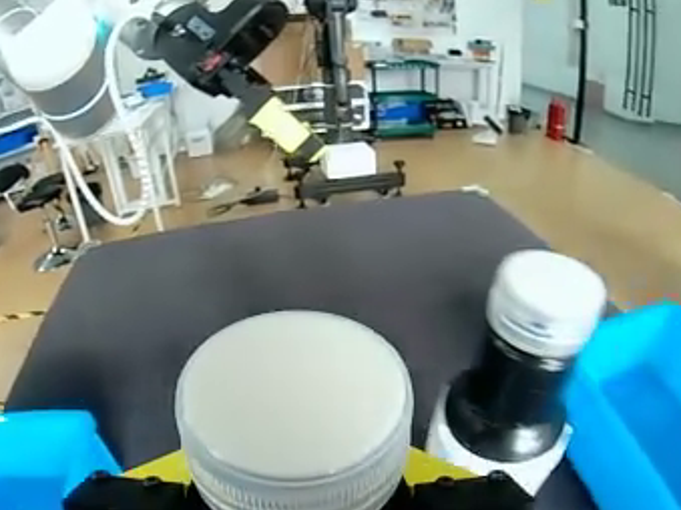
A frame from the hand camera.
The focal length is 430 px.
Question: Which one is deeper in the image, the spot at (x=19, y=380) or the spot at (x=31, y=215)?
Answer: The spot at (x=31, y=215) is the farther one.

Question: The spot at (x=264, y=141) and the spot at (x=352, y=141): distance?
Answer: Best guess: 5.0 feet.

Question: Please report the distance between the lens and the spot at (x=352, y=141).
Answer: Roughly 8.4 feet.

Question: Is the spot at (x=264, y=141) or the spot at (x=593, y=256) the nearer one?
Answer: Pretty sure it's the spot at (x=593, y=256).

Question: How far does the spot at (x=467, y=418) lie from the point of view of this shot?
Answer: Close to 0.5 feet.

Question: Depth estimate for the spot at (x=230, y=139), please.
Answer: Close to 12.4 feet.

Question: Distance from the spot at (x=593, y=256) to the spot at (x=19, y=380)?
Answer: Somewhere around 7.8 feet.

